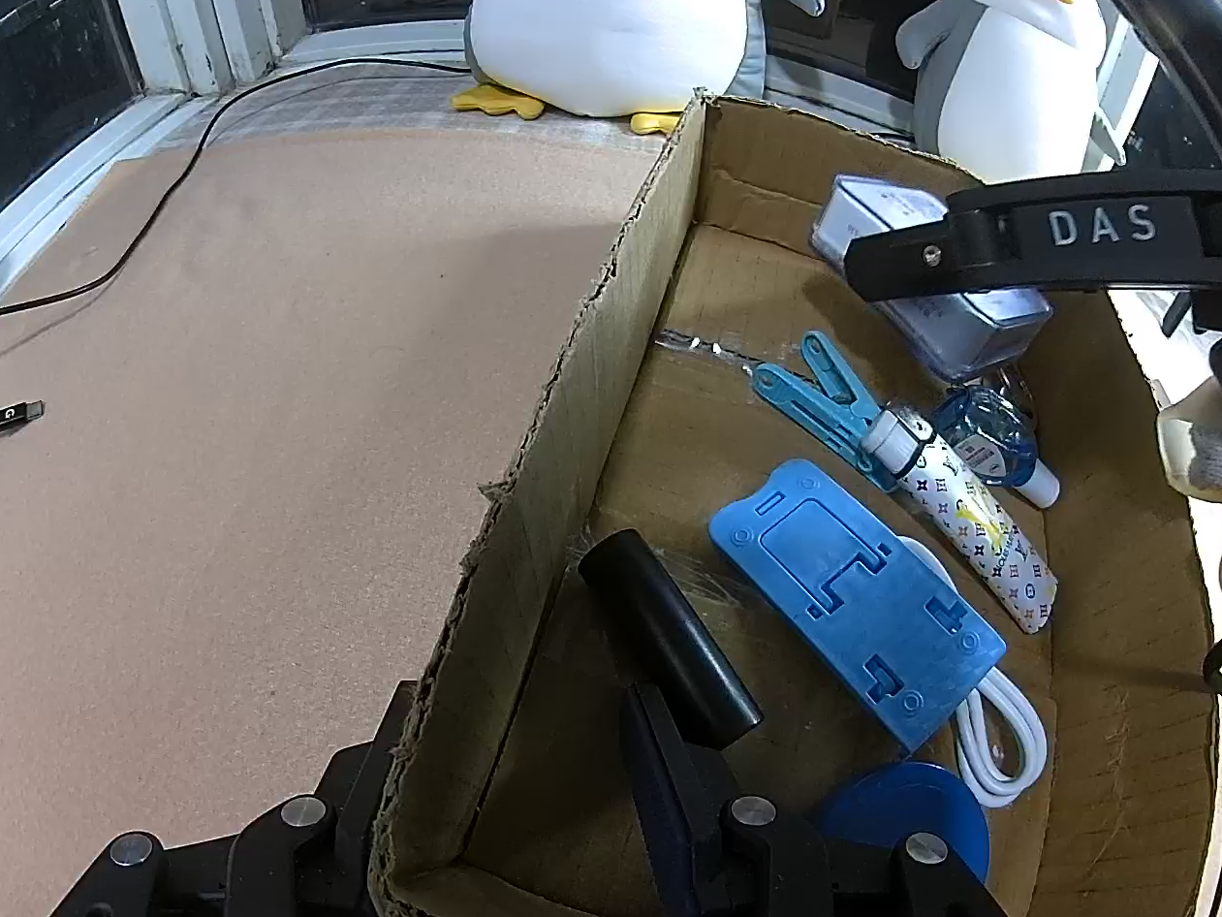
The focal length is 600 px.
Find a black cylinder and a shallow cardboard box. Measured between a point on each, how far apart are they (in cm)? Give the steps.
Black cylinder: pixel (634, 589), depth ≈ 12.5 cm
Shallow cardboard box: pixel (511, 856), depth ≈ 11.4 cm
Gap across the image ≈ 6.2 cm
Depth gap = 12.5 - 11.4 = 1.1 cm
Distance = √(gap across the image² + depth gap²) = √(6.2² + 1.1²) = 6.3 cm
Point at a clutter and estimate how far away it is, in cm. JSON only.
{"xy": [957, 335], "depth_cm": 12.3}
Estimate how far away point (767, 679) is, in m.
0.13
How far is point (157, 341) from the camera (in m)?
0.20
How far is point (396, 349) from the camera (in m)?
0.19
